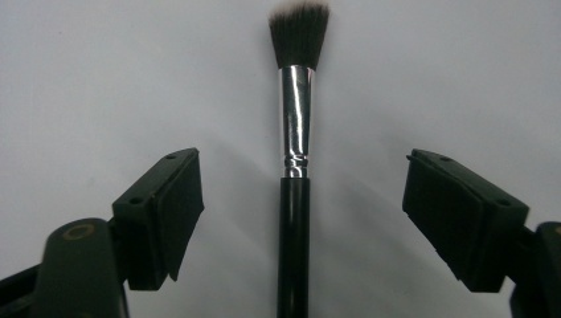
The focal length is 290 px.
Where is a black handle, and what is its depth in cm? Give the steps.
Pixel: (291, 302)
Opposite edges: (279, 247), (307, 248)
Apparent span = √((307 - 279)² + (248 - 247)²) = 28 px
Physical span ≈ 1.0 cm
Distance from the camera = focal length × physical span / apparent span = 290 × 1.0 / 28 = 10.4 cm
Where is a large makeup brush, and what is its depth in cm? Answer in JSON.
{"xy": [298, 17], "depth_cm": 11.5}
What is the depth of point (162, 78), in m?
0.132
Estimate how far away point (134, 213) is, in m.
0.061
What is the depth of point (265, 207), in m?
0.122
